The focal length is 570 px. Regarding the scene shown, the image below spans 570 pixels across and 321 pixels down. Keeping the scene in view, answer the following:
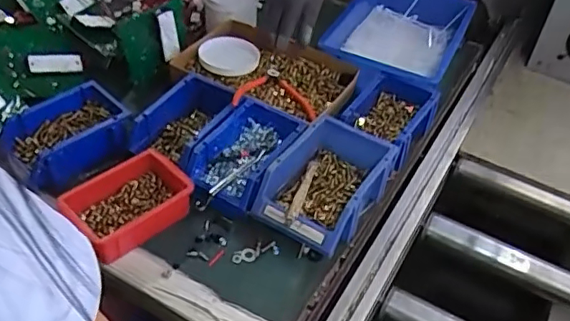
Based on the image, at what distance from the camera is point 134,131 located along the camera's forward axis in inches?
31.36

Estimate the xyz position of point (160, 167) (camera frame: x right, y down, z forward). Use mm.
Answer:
(-169, 9, 768)

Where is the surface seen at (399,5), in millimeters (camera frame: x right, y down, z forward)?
(214, -291, 1062)

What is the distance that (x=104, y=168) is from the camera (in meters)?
0.788

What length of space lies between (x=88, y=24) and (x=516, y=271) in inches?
30.21

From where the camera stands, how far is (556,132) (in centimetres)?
95.5

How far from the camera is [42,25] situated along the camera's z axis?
1006 mm

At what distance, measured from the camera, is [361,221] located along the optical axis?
764mm

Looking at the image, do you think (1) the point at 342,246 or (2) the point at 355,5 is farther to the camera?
(2) the point at 355,5

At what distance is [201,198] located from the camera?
742 mm

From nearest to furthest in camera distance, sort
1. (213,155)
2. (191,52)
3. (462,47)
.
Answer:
(213,155)
(191,52)
(462,47)

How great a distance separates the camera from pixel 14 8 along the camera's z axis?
3.727ft

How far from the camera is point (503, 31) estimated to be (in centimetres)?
108.3

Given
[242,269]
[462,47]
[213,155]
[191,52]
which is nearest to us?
[242,269]

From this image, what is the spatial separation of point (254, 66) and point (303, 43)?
3.86 inches

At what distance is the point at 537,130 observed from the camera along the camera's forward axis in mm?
959

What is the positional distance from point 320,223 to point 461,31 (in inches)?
20.48

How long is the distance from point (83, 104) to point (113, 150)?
3.90 inches

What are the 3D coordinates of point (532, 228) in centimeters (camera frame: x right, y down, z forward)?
(46.8, 12.8, 106.9)

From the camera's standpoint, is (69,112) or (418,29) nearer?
(69,112)

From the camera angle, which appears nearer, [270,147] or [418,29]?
[270,147]

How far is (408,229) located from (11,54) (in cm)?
67.2

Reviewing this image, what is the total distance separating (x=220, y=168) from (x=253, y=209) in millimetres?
91
